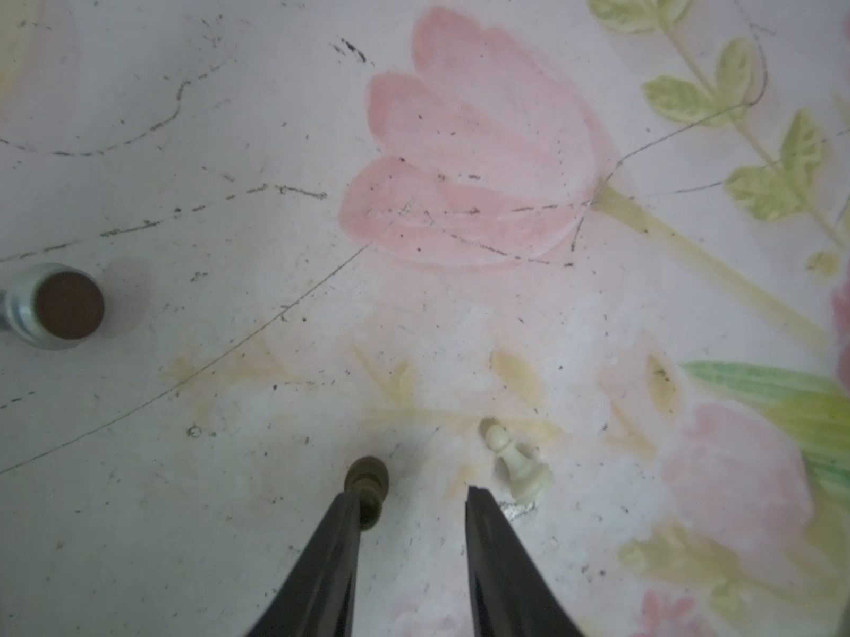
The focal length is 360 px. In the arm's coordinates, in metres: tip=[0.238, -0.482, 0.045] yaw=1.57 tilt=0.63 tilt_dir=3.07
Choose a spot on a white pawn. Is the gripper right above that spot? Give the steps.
White pawn: at (532, 479)
Where the gripper would land: (408, 475)
Error right in the image ≈ 0.044 m
Error up in the image ≈ -0.001 m
Image right, in the arm's axes = (cos(yaw), sin(yaw)) = (cos(1.57), sin(1.57)) = (0.001, 1.000)
Image up, in the arm's axes = (-sin(yaw), cos(yaw)) = (-1.000, 0.001)
Move = error right × image right + error up × image up = 0.044 × (0.001, 1.000) + (-0.001) × (-1.000, 0.001) = (0.001, 0.044) m
Goal = tip + move = (0.238, -0.482) + (0.001, 0.044) = (0.239, -0.438) m
Length of the move = √(0.001² + 0.044²) = 0.044 m
Lined up (within 0.02 m)? 0.044 ≥ 0.02, so no
